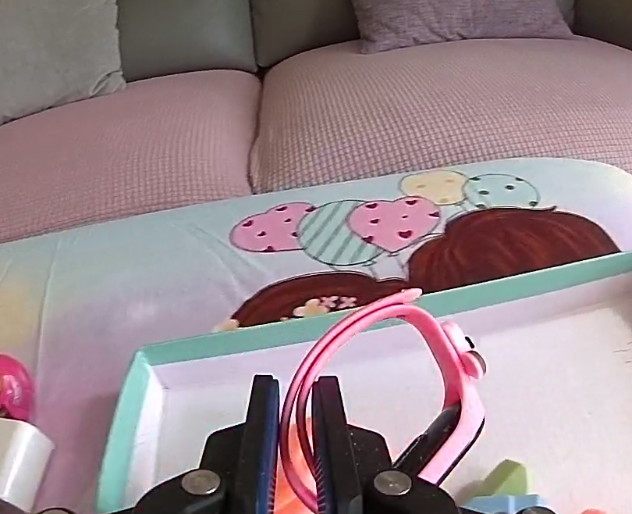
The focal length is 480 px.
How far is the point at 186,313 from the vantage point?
0.28 metres

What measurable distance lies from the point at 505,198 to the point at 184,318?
23.5cm

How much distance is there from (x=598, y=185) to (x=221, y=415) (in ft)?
1.07

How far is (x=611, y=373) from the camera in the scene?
0.637 feet

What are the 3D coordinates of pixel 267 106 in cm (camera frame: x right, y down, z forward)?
(-6.8, -21.4, 65.9)

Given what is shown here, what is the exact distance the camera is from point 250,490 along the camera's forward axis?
0.252 ft

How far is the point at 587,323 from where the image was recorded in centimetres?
22.0

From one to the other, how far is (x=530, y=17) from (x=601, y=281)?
70.8cm

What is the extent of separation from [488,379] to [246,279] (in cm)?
15.9

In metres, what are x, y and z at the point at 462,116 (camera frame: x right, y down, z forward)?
(0.155, -0.147, 0.474)

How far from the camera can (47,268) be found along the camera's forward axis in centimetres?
33.7

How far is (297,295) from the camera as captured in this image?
0.28 metres

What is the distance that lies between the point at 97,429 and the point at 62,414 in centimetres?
2.8

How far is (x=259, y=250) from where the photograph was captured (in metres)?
0.32

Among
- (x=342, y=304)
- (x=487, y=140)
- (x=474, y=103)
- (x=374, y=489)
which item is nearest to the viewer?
(x=374, y=489)

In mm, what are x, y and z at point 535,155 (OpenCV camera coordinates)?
(220, -102, 438)

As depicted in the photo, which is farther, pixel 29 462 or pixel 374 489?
pixel 29 462

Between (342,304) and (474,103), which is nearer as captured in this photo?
(342,304)

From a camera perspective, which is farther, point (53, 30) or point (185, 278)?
point (53, 30)

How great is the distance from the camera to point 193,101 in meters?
0.66

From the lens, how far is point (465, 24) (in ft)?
2.36

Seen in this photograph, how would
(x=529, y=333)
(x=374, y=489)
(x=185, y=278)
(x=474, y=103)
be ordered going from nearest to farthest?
(x=374, y=489)
(x=529, y=333)
(x=185, y=278)
(x=474, y=103)

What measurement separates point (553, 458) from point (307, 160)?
0.37m
